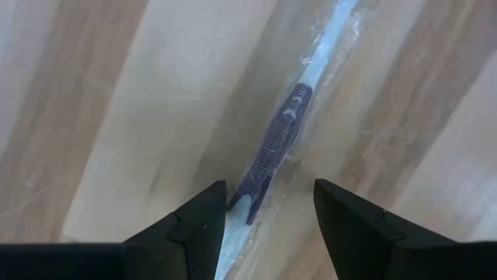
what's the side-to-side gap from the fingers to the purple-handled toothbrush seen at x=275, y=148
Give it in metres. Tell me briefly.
Should be 0.001 m right.
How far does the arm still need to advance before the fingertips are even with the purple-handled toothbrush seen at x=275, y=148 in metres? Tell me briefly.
Roughly 0.006 m ahead of the tips.
